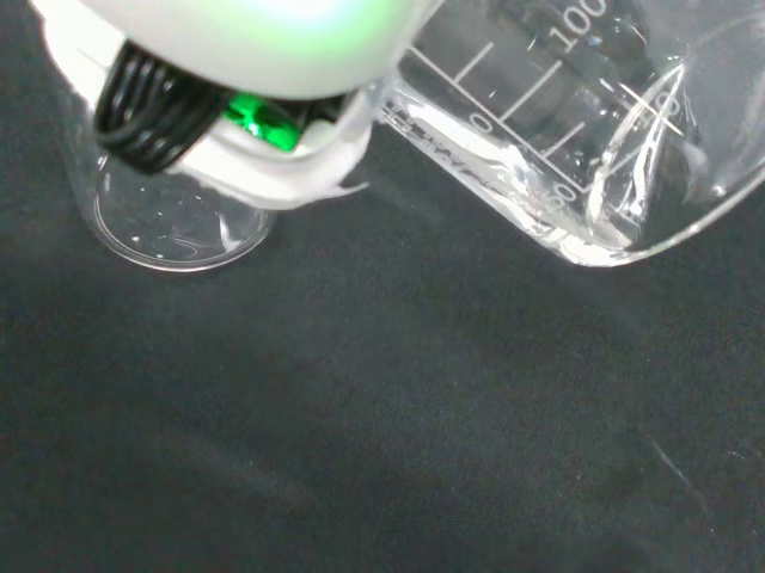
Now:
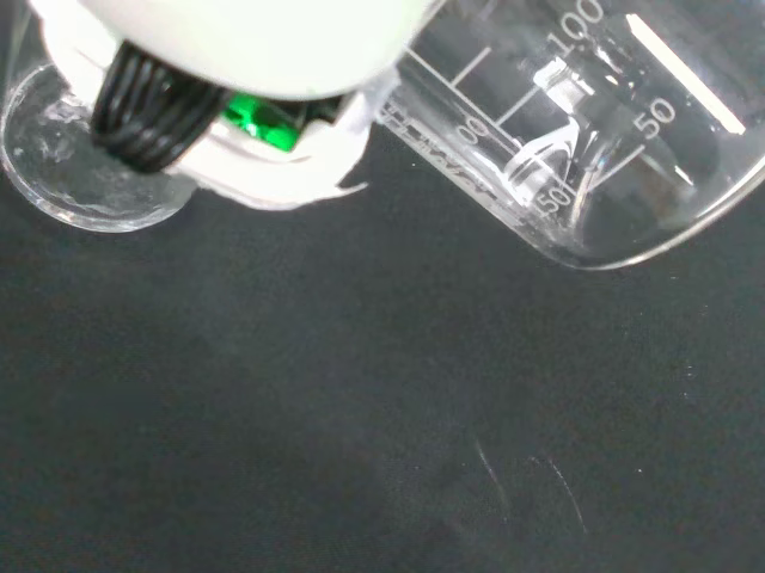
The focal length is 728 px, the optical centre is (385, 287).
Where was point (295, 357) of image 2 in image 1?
[411, 368]
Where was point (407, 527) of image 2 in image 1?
[580, 549]
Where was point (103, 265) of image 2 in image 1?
[195, 302]
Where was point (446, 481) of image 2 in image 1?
[622, 491]
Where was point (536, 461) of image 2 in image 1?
[738, 457]
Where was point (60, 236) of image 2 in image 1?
[151, 280]
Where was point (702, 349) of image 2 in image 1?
out of view
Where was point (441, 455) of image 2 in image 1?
[609, 460]
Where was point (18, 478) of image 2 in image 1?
[126, 524]
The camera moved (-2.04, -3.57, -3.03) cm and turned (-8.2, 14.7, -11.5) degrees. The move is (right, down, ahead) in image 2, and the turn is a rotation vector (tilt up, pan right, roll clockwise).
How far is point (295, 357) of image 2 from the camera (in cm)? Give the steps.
Same point in image 1: (411, 368)
Lens distortion: small
With the camera's turn undone = (411, 368) rotated by (8.2, -14.7, 11.5) degrees = (216, 249)
Shift in y = 249 - 357 = -108 px
Pixels from centre = 249 - 287 = -38 px
Depth = (focal length · move down - pixels from centre · move ahead) / shift = (728 · (-3.57) - (-38) · (-3.03)) / (-108) = (-2598.96 - 115.14) / (-108) = -2714.1 / (-108) = 25.1 cm
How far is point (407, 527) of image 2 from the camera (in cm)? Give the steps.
Same point in image 1: (580, 549)
Lens distortion: small
With the camera's turn undone = (580, 549) rotated by (8.2, -14.7, 11.5) degrees = (344, 444)
Shift in y = 444 - 527 = -83 px
Pixels from centre = 444 - 287 = 157 px
Depth = (focal length · move down - pixels from centre · move ahead) / shift = (728 · (-3.57) - 157 · (-3.03)) / (-83) = (-2598.96 - (-475.71)) / (-83) = -2123.25 / (-83) = 25.6 cm
